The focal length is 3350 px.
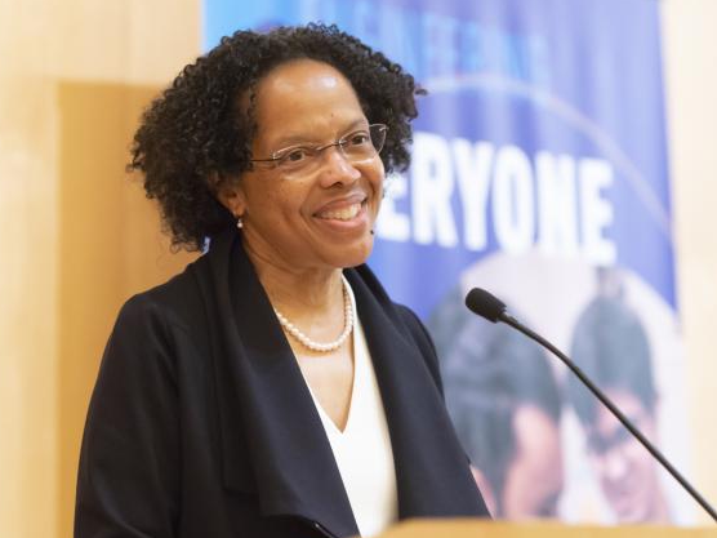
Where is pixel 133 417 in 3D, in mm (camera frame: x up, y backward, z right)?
(-232, -5241, -352)

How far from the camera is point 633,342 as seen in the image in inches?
332

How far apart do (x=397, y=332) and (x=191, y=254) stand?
4.22 ft

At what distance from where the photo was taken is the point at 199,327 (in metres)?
5.49

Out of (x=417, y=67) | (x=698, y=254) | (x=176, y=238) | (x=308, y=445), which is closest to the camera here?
(x=308, y=445)

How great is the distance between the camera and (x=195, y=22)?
25.0ft

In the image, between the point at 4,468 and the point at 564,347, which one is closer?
the point at 4,468

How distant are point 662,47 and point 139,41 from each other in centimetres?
189

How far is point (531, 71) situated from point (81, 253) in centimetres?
171

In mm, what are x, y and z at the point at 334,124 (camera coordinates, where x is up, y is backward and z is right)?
(256, -5946, -42)

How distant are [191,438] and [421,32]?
2877 millimetres

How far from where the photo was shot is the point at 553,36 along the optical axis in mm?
8479

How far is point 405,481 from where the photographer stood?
5.46m

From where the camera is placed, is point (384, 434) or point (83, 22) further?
point (83, 22)

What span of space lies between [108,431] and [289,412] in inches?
12.1

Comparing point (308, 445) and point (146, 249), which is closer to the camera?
point (308, 445)

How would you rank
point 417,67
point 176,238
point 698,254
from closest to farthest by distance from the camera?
point 176,238
point 417,67
point 698,254

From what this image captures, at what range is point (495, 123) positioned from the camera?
8220mm

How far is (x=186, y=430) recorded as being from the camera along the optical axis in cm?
524

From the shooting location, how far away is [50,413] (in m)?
6.93

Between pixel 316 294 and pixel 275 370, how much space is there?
0.51 meters

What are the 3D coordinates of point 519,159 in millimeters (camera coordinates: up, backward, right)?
(270, -8251, 395)

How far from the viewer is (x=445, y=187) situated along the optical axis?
794cm
